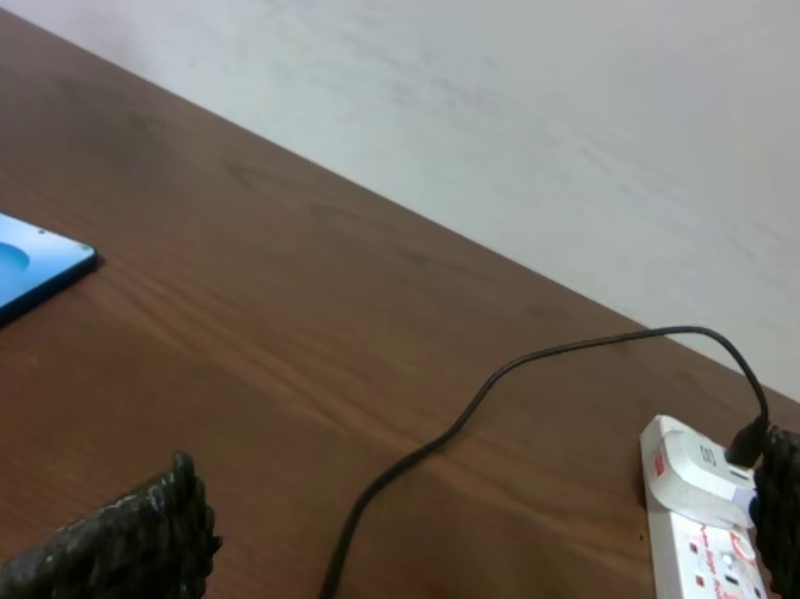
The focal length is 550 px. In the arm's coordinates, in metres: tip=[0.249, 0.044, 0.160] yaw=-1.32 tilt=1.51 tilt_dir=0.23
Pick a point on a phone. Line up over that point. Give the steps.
Phone: at (2, 262)
Going straight down, the gripper lands: below the picture
Offset right in the picture ≈ -0.227 m
Offset up in the picture ≈ 0.217 m
Picture right, in the arm's axes = (cos(yaw), sin(yaw)) = (cos(-1.32), sin(-1.32)) = (0.248, -0.969)
Picture up, in the arm's axes = (-sin(yaw), cos(yaw)) = (0.969, 0.248)
Move = offset right × picture right + offset up × picture up = -0.227 × (0.248, -0.969) + 0.217 × (0.969, 0.248) = (0.154, 0.274) m
Goal = tip + move = (0.249, 0.044) + (0.154, 0.274) = (0.403, 0.318) m
Distance to move = √(0.154² + 0.274²) = 0.314 m
Already lined up (within 0.02 m)? 0.314 ≥ 0.02, so no
